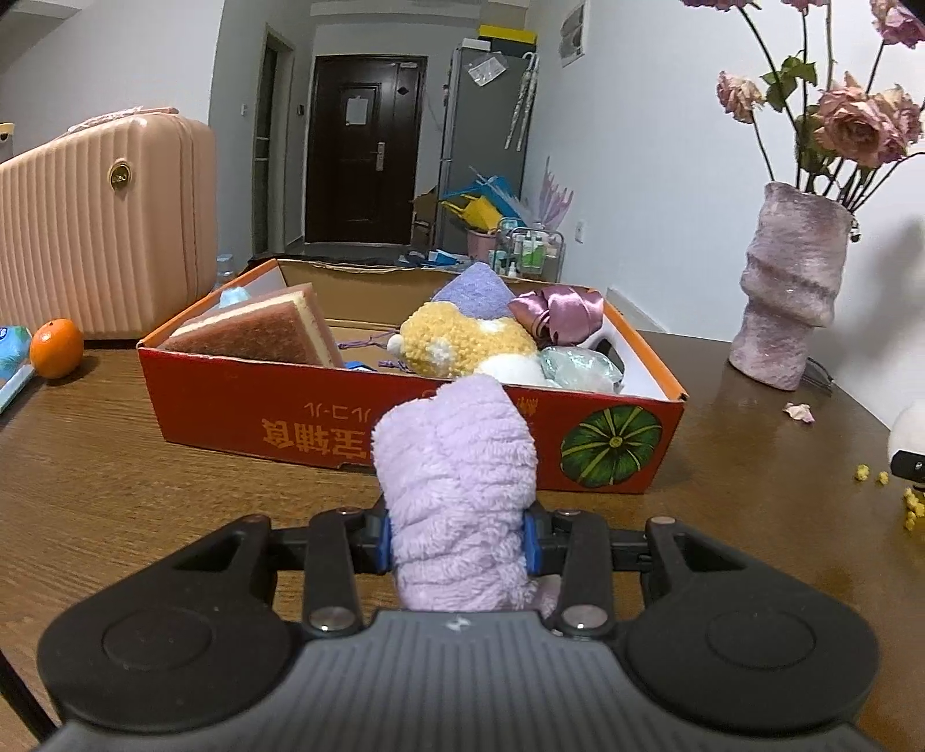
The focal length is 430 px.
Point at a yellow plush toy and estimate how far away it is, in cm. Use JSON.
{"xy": [463, 342], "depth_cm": 29.1}
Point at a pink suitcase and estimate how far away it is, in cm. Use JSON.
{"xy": [104, 226], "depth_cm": 27.9}
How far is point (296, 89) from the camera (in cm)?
312.2
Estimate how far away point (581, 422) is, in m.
0.218
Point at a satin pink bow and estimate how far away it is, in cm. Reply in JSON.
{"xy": [558, 310], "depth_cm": 28.7}
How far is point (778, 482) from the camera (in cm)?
26.4
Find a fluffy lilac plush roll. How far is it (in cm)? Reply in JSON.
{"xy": [457, 480], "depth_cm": 10.9}
